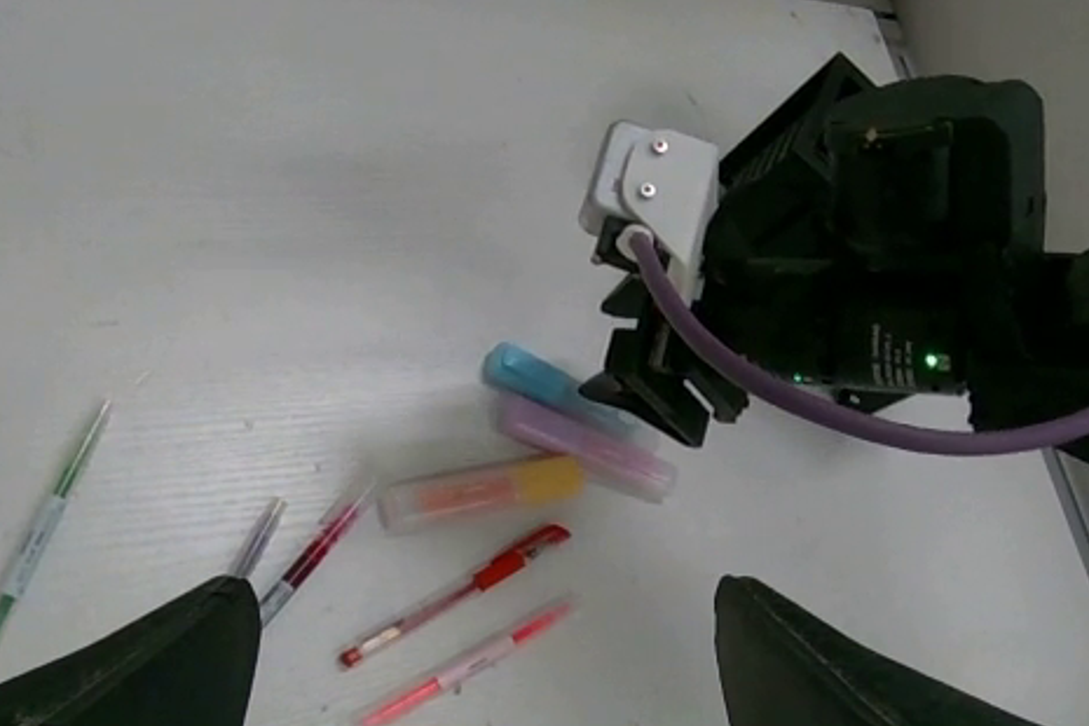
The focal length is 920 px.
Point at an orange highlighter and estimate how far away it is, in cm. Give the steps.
Pixel: (443, 497)
Edge pixels: (381, 511), (581, 470)
Apparent size = √((581 − 381)² + (511 − 470)²) = 204 px
True size ≈ 11.8 cm
Depth = focal length × true size / apparent size = 920 × 11.8 / 204 = 53.2 cm
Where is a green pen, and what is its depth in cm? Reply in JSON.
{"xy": [52, 509], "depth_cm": 41.0}
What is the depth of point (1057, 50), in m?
0.775
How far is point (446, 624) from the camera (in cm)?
48.2
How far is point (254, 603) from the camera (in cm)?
14.9
